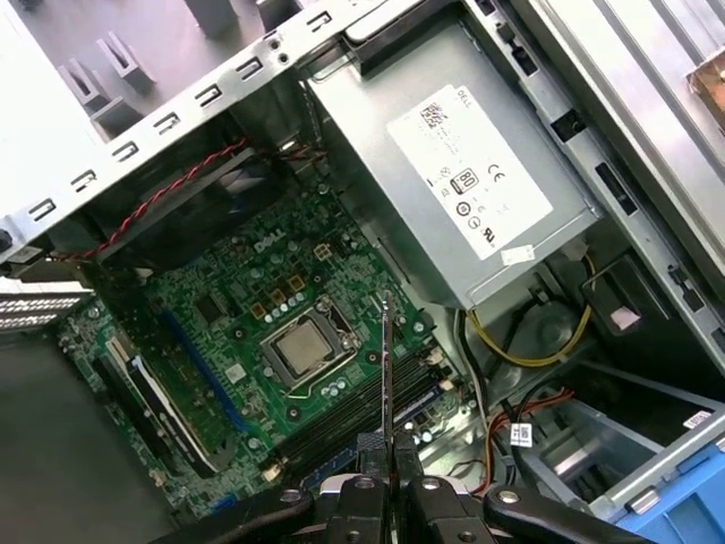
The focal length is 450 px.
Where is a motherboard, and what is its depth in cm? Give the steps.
Pixel: (232, 362)
Endpoints: (110, 410), (406, 295)
Size in pixels = sqrt((406 - 110)**2 + (410 - 295)**2) = 318 px
True size ~ 24.7 cm
Distance = focal length * true size / size in pixels = 450 * 24.7 / 318 = 35.0 cm
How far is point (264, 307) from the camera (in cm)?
35.0
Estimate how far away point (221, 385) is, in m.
0.349
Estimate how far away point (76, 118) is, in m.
0.367
